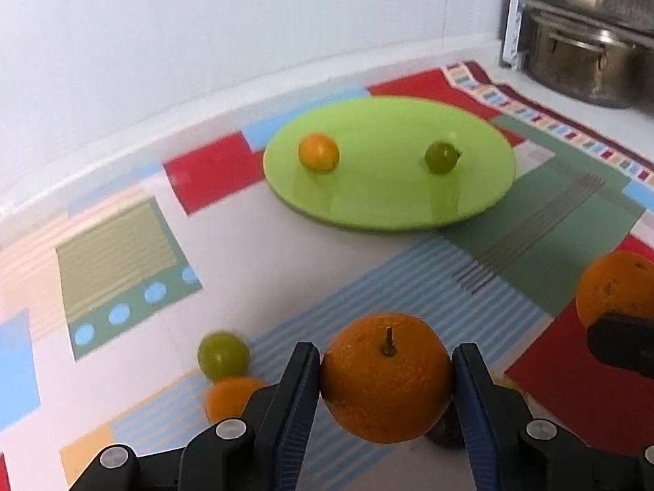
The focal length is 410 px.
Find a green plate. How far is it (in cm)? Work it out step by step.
Pixel: (381, 188)
Edge pixels: (264, 163), (515, 163)
Apparent size = 515 - 264 = 251 px
Physical size ≈ 20.8 cm
Distance from the camera = focal length × physical size / apparent size = 410 × 20.8 / 251 = 34.0 cm
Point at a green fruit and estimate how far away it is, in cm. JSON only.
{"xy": [223, 355], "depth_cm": 18.7}
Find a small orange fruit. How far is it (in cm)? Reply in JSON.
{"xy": [622, 283], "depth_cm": 12.4}
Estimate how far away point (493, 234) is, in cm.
28.7
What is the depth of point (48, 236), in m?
0.263
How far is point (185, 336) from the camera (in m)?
0.217
